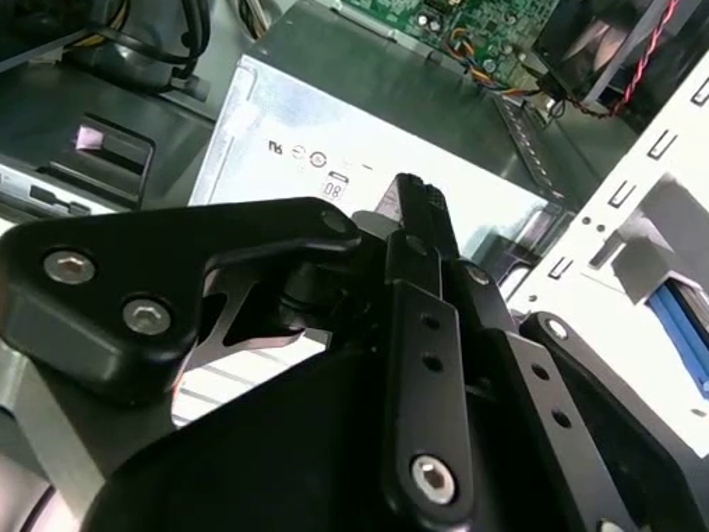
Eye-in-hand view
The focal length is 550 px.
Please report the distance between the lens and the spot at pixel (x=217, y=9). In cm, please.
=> 32.4 cm.
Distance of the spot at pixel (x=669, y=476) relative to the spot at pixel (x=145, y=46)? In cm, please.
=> 34.8 cm.
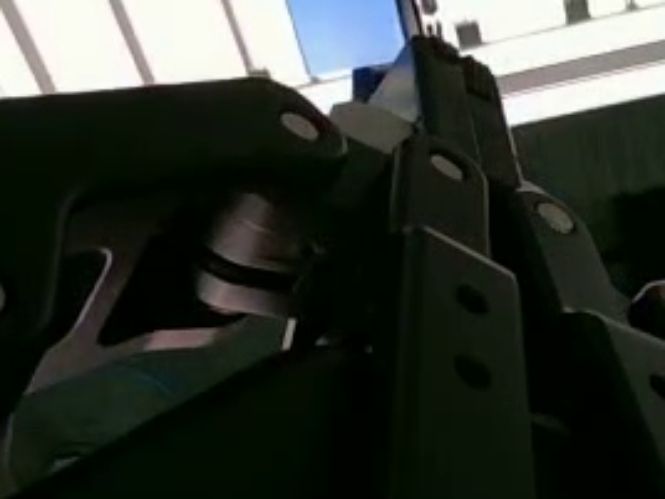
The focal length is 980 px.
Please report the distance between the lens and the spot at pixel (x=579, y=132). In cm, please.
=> 131.6 cm.
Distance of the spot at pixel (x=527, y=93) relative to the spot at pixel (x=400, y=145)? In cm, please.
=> 25.8 cm.
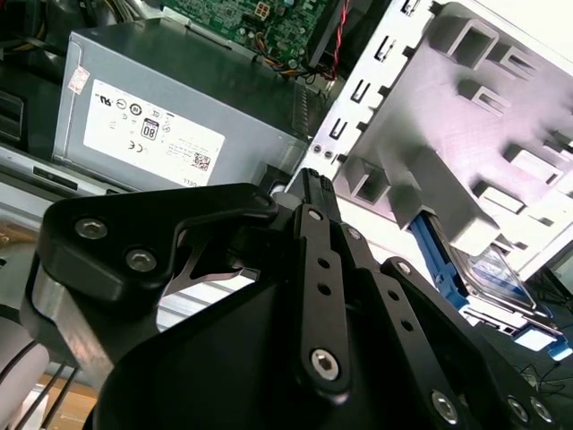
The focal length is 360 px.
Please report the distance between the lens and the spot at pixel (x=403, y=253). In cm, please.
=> 44.7 cm.
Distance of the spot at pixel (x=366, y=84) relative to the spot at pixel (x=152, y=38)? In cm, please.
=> 15.5 cm.
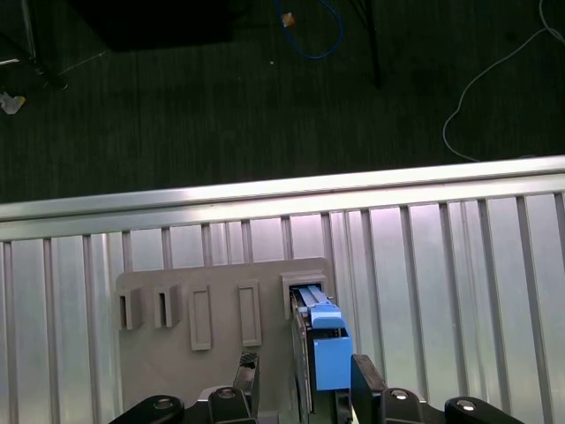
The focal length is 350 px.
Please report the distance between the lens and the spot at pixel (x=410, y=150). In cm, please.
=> 119.5 cm.
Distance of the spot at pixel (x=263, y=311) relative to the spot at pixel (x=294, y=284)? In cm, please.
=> 5.1 cm.
